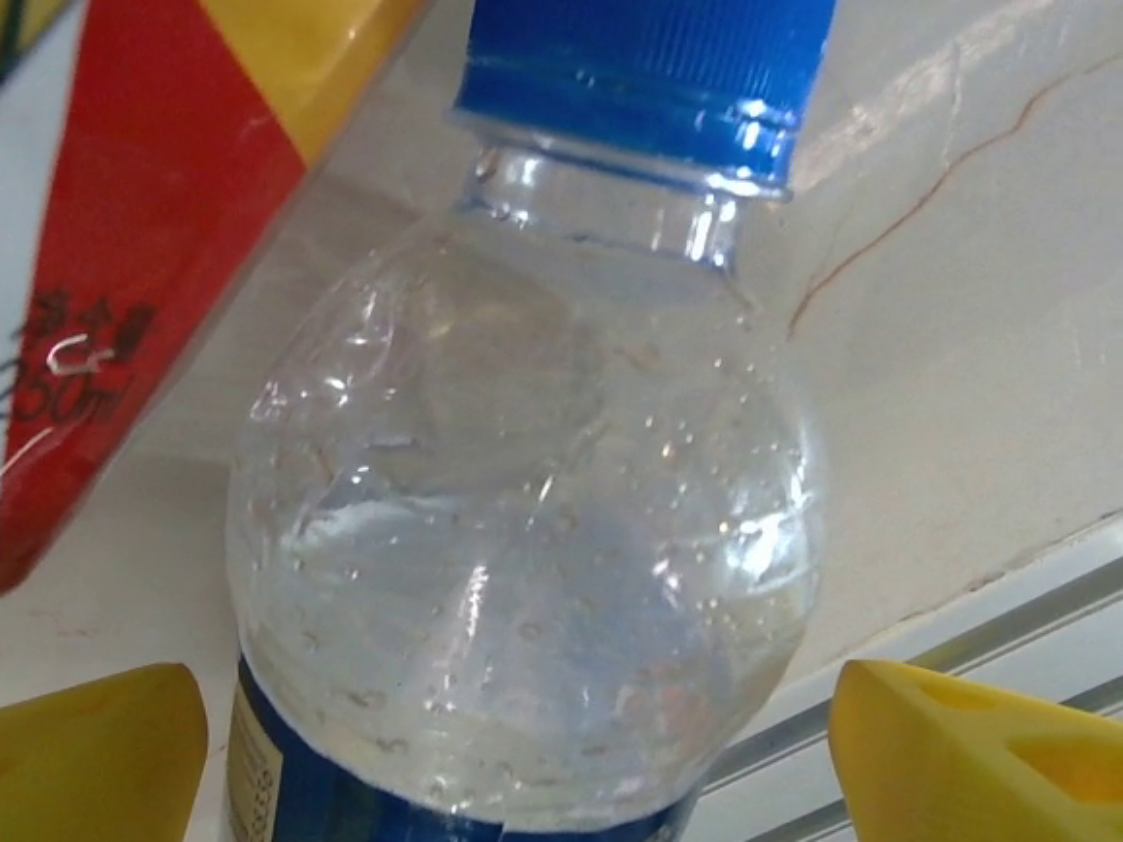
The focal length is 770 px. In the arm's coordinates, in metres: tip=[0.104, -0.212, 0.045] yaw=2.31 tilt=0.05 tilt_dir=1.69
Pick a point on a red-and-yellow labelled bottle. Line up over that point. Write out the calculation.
Red-and-yellow labelled bottle: pixel (78, 245)
Going straight down, the gripper lands at: (505, 547)
Offset right in the picture ≈ -0.026 m
Offset up in the picture ≈ 0.063 m
Picture right, in the arm's axes = (cos(yaw), sin(yaw)) = (cos(2.31), sin(2.31)) = (-0.674, 0.739)
Picture up, in the arm's axes = (-sin(yaw), cos(yaw)) = (-0.739, -0.674)
Move = offset right × picture right + offset up × picture up = -0.026 × (-0.674, 0.739) + 0.063 × (-0.739, -0.674) = (-0.029, -0.062) m
Target = tip + move = (0.104, -0.212) + (-0.029, -0.062) = (0.075, -0.274) m
Length of the move = √((-0.029)² + (-0.062)²) = 0.068 m
Lined up already (within 0.02 m)? 0.068 ≥ 0.02, so no
